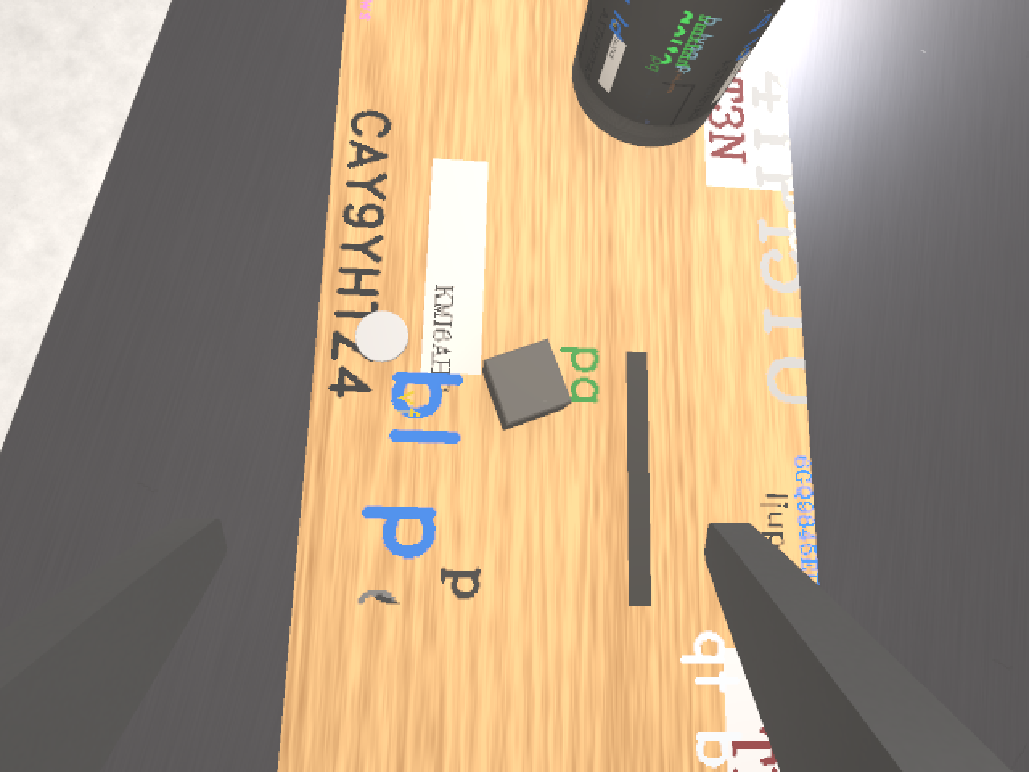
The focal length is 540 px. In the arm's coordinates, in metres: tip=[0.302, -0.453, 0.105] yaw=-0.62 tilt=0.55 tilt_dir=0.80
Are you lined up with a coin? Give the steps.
Coin: pixel (381, 336)
Spot straight below the gripper: (467, 503)
Gap right in the image ≈ -0.036 m
Gap up in the image ≈ 0.066 m
Image right, in the arm's axes = (cos(yaw), sin(yaw)) = (cos(-0.62), sin(-0.62)) = (0.814, -0.581)
Image up, in the arm's axes = (-sin(yaw), cos(yaw)) = (0.581, 0.814)
Move = gap right × image right + gap up × image up = -0.036 × (0.814, -0.581) + 0.066 × (0.581, 0.814) = (0.009, 0.075) m
New position = tip + move = (0.302, -0.453) + (0.009, 0.075) = (0.311, -0.378) m
Length of the move = √(0.009² + 0.075²) = 0.076 m
Lined up (within 0.02 m)? 0.076 ≥ 0.02, so no
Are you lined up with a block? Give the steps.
Block: pixel (524, 385)
Spot straight below the gripper: (467, 503)
Gap right in the image ≈ 0.019 m
Gap up in the image ≈ 0.043 m
Image right, in the arm's axes = (cos(yaw), sin(yaw)) = (cos(-0.62), sin(-0.62)) = (0.814, -0.581)
Image up, in the arm's axes = (-sin(yaw), cos(yaw)) = (0.581, 0.814)
Move = gap right × image right + gap up × image up = 0.019 × (0.814, -0.581) + 0.043 × (0.581, 0.814) = (0.040, 0.024) m
New position = tip + move = (0.302, -0.453) + (0.040, 0.024) = (0.342, -0.429) m
Length of the move = √(0.040² + 0.024²) = 0.047 m
Lined up (within 0.02 m)? 0.047 ≥ 0.02, so no
